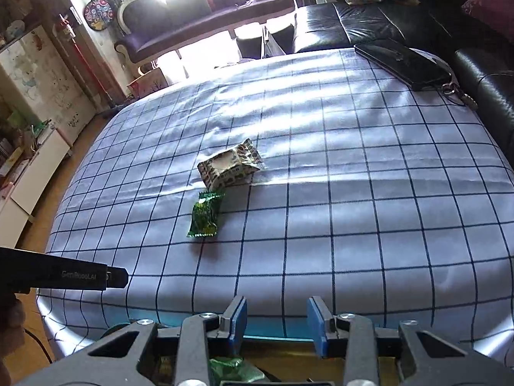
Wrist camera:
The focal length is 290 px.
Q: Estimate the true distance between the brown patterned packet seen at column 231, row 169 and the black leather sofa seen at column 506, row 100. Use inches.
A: About 36.3 in.
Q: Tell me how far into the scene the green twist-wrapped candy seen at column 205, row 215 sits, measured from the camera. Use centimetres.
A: About 27.6 cm.
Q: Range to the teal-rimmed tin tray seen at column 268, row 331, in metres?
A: About 0.230 m.
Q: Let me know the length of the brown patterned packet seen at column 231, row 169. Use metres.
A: About 0.069 m.
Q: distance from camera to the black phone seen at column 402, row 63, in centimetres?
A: About 34.5 cm.
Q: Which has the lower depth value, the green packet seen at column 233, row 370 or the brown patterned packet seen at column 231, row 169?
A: The green packet.
